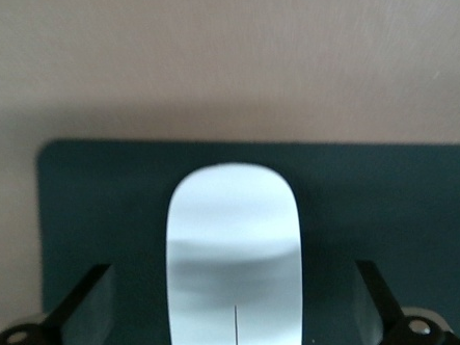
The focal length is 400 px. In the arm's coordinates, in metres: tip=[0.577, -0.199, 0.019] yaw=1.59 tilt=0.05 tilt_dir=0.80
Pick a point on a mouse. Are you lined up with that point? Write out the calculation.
Mouse: pixel (235, 264)
Going straight down, the gripper lands at: (237, 261)
Error right in the picture ≈ -0.001 m
Error up in the picture ≈ -0.001 m
Picture right, in the arm's axes = (cos(yaw), sin(yaw)) = (cos(1.59), sin(1.59)) = (-0.019, 1.000)
Picture up, in the arm's axes = (-sin(yaw), cos(yaw)) = (-1.000, -0.019)
Move = error right · picture right + error up · picture up = -0.001 · (-0.019, 1.000) + (-0.001) · (-1.000, -0.019) = (0.001, -0.001) m
Goal = tip + move = (0.577, -0.199) + (0.001, -0.001) = (0.578, -0.200) m
Length of the move = √(0.001² + (-0.001)²) = 0.001 m
Lined up (within 0.02 m)? 0.001 < 0.02, so yes
